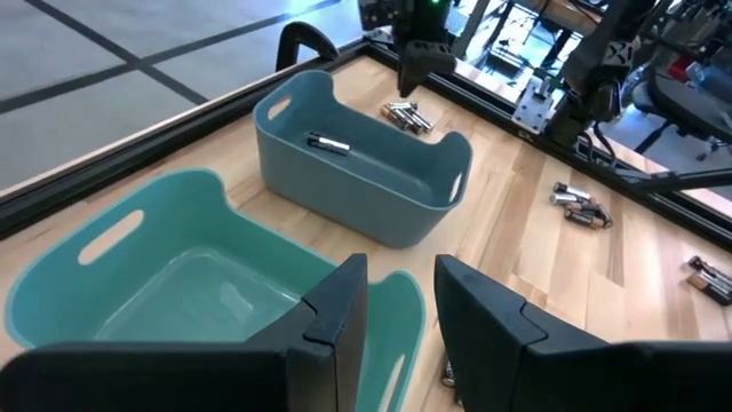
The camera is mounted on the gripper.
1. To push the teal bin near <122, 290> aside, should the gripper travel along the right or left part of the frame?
left
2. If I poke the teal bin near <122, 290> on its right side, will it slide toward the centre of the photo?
no
